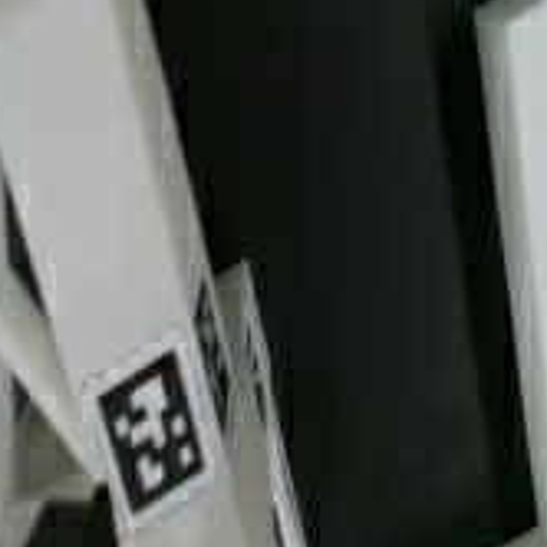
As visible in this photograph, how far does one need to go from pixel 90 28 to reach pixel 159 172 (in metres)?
0.02

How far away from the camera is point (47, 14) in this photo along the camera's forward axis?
0.11 metres

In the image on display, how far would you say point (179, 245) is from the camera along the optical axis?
4.99 inches

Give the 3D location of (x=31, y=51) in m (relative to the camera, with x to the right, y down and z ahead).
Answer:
(-0.052, -0.027, 0.114)

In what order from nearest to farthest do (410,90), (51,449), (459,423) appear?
(51,449) → (410,90) → (459,423)

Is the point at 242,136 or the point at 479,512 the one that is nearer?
the point at 242,136

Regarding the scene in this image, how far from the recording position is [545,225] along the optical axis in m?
0.20

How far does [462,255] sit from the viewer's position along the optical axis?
23.0cm

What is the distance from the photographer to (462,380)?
0.24m

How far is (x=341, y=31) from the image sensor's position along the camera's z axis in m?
0.21

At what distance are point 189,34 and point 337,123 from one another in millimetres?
63

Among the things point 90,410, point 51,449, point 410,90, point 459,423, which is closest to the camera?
point 90,410

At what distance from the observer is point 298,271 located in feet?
0.75

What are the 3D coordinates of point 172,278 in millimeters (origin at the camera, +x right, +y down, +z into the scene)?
(-23, 1, 122)

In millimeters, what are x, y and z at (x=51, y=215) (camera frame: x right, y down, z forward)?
(-50, -7, 119)

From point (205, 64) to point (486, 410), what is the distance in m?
0.16

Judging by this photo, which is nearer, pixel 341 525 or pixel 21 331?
pixel 21 331

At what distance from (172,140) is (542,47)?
133mm

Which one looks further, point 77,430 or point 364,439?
point 364,439

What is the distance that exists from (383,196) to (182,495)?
0.12m

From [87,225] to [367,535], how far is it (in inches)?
7.15

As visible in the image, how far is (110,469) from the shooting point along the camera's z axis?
5.15 inches

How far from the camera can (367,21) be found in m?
0.21
